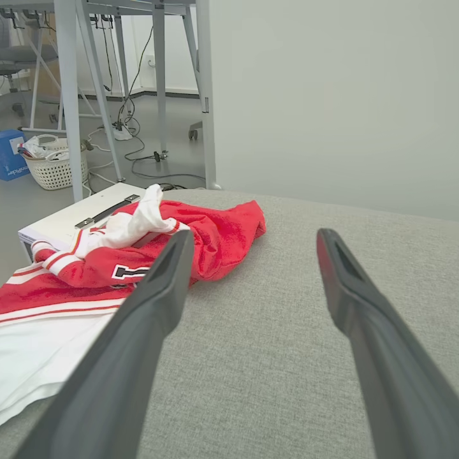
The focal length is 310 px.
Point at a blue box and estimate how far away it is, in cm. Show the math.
Location: (0, 144)
Edge pixels: (0, 131), (13, 178)
Span in the image = √((13 - 0)² + (178 - 131)²) = 49 px
True span ≈ 20.4 cm
Depth = focal length × true span / span in the image = 310 × 20.4 / 49 = 129.1 cm
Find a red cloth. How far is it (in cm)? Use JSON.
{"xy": [90, 285], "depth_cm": 28.4}
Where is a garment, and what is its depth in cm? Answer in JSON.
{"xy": [42, 317], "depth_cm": 27.4}
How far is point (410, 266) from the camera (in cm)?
32.8
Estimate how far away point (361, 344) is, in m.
0.072
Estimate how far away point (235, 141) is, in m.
0.722
